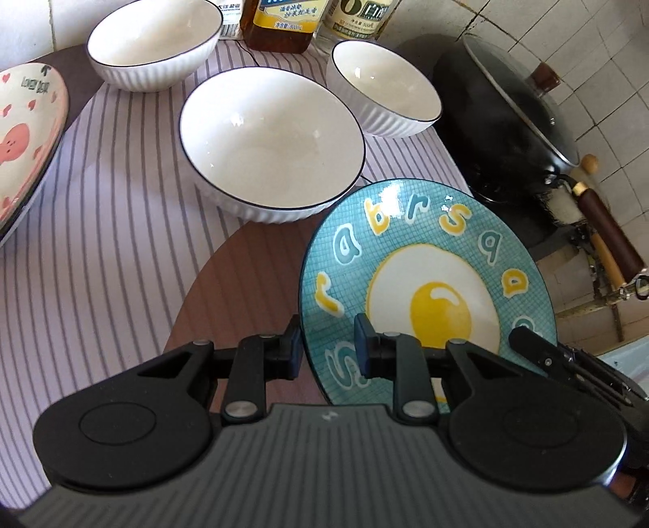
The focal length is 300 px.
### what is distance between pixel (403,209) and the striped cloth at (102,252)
About 19.9 cm.

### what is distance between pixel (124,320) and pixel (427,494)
About 17.1 cm.

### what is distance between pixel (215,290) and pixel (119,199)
About 9.2 cm.

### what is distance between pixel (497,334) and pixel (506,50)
About 56.2 cm.

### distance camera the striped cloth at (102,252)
About 15.0 cm.

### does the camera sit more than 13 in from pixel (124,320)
No.

